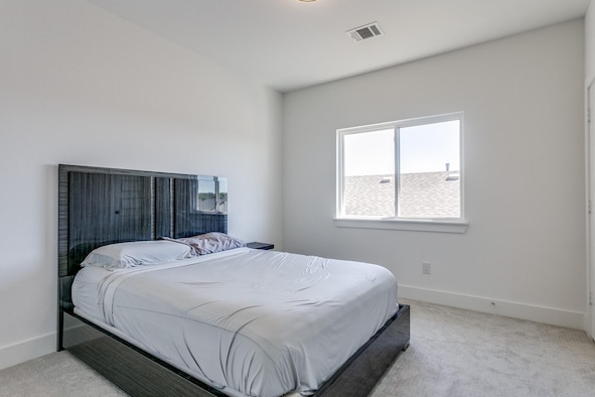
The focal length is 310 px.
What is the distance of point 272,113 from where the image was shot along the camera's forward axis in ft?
14.2

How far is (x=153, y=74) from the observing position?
9.57ft

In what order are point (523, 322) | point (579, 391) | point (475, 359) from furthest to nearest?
point (523, 322) → point (475, 359) → point (579, 391)

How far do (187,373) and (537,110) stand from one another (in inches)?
133

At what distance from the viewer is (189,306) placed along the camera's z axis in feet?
4.98

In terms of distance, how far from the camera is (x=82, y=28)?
2424 mm

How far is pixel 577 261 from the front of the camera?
2680 millimetres

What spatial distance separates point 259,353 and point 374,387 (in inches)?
38.4

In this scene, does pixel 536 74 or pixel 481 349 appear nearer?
pixel 481 349

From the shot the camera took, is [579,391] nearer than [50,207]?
Yes

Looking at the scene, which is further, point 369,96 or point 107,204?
point 369,96

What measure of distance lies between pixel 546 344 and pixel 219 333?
248 cm

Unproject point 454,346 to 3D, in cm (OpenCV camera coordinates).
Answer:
(117, 110, 234)

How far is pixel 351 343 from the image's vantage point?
1.62m

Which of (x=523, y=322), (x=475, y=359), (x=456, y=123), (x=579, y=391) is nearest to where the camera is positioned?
(x=579, y=391)

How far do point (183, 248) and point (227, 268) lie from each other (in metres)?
0.55

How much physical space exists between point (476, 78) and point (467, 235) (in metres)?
1.56

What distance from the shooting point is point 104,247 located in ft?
7.57

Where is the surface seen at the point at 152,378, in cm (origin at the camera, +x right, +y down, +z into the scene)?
(-72, 89, 155)

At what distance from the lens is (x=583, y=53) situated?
264cm

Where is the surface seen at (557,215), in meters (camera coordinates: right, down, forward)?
(2.27, 0.15, 2.75)

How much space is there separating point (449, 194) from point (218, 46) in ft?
9.23

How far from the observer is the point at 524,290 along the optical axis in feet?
9.46
